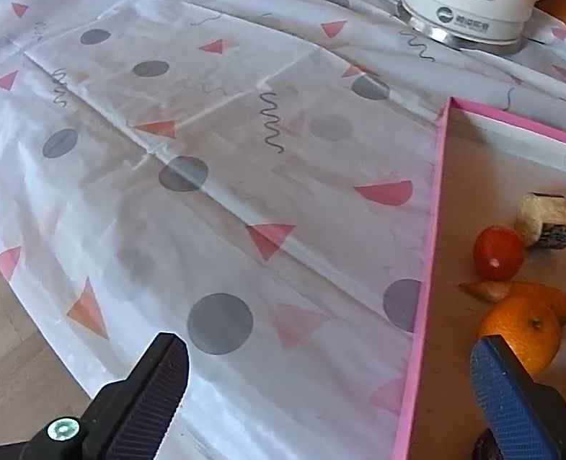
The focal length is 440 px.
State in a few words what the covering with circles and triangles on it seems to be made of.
Thin, plastic-like sheeting
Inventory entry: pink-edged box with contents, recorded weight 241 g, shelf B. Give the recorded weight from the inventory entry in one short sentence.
The recorded weight is 241 g.
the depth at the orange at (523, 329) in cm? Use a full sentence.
The orange at (523, 329) lies at roughly 16.6 cm from the camera.
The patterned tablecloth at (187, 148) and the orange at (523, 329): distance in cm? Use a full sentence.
The 3D distance between the patterned tablecloth at (187, 148) and the orange at (523, 329) comes to 22.2 cm.
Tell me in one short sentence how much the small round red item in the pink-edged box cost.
I can't tell its price from the photo.
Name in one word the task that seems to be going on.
Grasping
